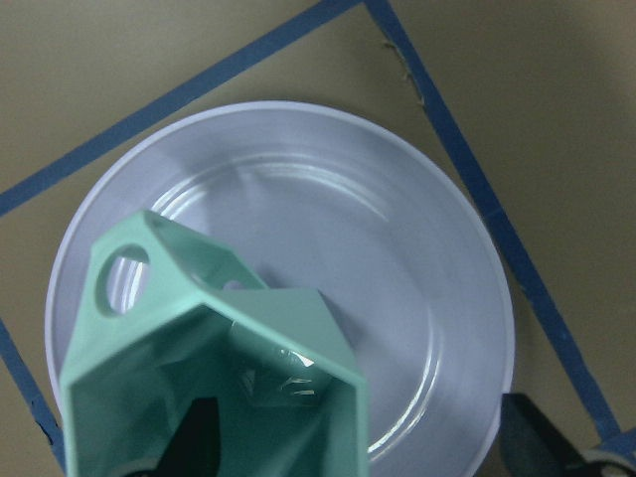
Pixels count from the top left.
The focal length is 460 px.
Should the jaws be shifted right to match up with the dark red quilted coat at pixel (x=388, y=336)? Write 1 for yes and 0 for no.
This image doesn't seem to have a dark red quilted coat in it.
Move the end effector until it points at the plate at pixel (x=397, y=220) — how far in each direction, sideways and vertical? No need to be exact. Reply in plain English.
The in-plane displacement between the gripper axis and the plate at pixel (x=397, y=220) amounts to 2 cm to the right and 6 cm up.
